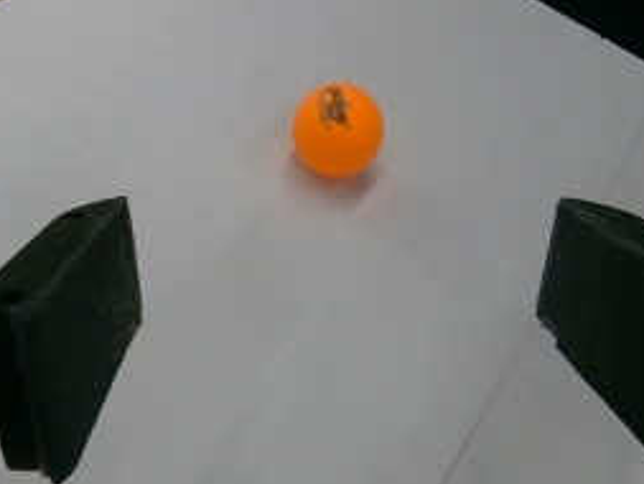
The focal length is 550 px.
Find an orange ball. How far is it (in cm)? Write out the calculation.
Location: (337, 118)
Opposite edges: (338, 82), (338, 177)
Span in the image = 177 − 82 = 95 px
Physical span ≈ 3.9 cm
Distance from the camera = focal length × physical span / span in the image = 550 × 3.9 / 95 = 22.6 cm
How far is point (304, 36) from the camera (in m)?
0.311
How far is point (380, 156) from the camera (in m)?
0.272
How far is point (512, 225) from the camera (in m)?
0.266
